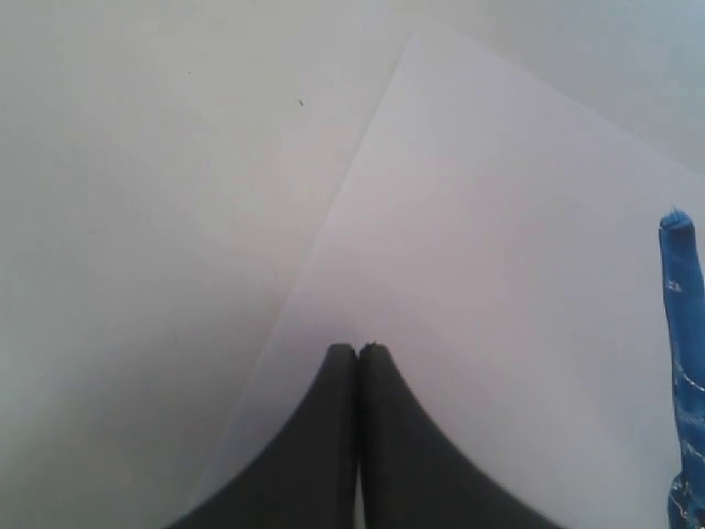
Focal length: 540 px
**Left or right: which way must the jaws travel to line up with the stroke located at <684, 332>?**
right

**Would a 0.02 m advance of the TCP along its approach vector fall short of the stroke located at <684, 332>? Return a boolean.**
true

